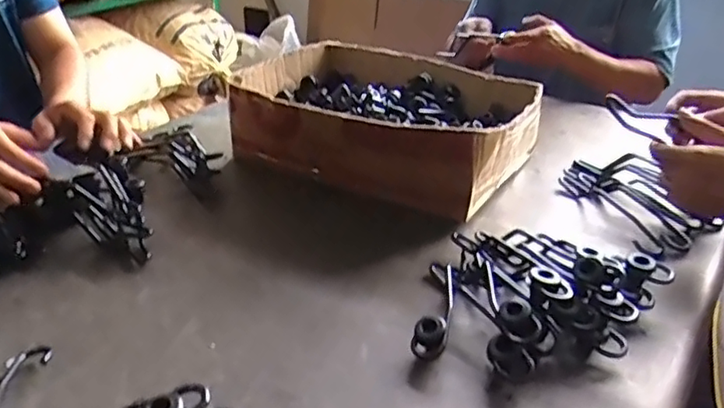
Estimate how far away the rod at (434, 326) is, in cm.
62.4
